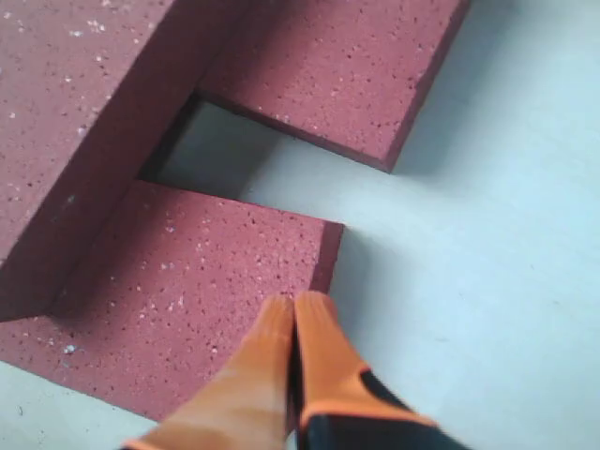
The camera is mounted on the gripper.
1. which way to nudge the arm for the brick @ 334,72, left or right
right
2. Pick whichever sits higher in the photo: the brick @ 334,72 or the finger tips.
the brick @ 334,72
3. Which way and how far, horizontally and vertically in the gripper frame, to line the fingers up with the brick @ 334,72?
2.0 cm right / 5.3 cm up
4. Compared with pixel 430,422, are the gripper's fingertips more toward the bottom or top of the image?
top
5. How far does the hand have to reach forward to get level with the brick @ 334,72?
14.1 cm
